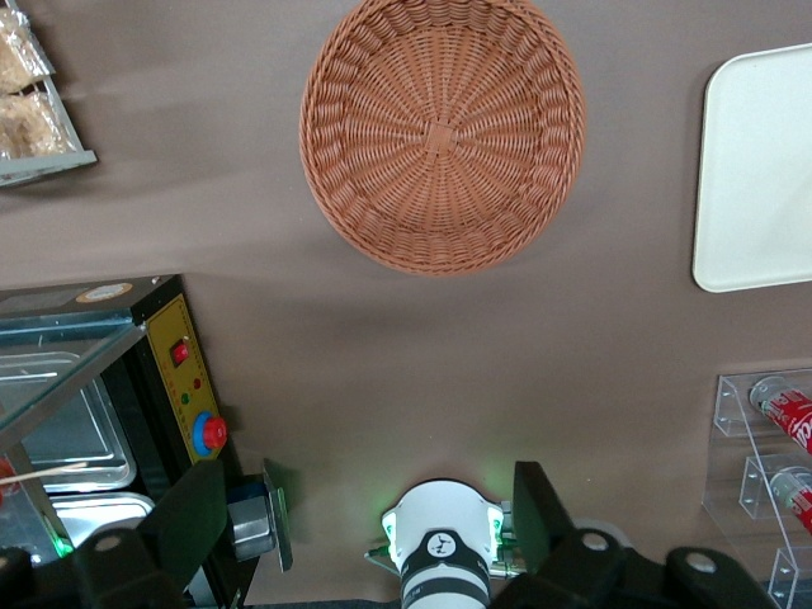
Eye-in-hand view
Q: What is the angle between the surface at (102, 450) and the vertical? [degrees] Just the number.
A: 82
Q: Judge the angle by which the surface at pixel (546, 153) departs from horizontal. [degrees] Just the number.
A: 54
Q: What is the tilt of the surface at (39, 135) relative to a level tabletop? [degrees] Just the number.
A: 9
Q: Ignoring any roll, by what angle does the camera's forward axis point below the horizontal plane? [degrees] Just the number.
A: 67
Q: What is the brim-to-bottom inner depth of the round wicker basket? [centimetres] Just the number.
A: 4.5
